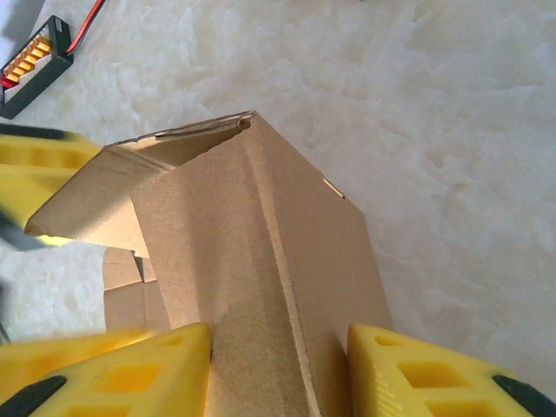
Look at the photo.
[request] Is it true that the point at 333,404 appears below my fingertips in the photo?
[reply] Yes.
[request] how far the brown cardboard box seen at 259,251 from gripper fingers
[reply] The separation between the fingertips and the brown cardboard box seen at 259,251 measures 28 mm.
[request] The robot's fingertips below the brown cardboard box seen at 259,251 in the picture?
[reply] Yes.
